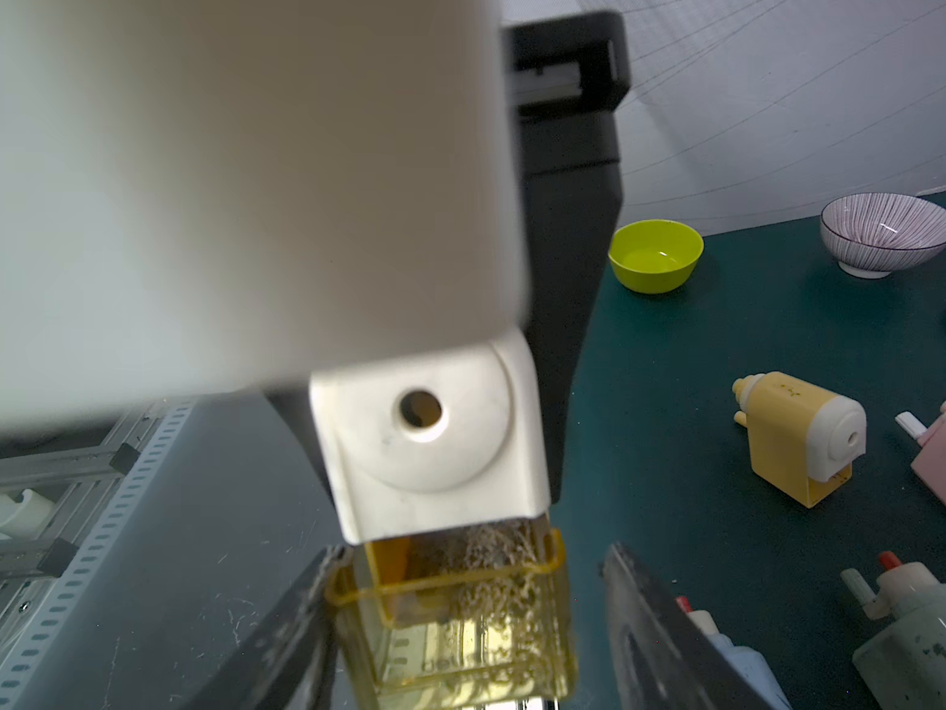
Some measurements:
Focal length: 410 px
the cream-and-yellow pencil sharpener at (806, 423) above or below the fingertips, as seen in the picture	Above
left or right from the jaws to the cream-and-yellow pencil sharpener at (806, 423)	Right
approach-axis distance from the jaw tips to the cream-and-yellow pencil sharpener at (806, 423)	17.6 cm
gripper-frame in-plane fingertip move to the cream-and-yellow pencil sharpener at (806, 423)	Right 23.7 cm, down 9.7 cm
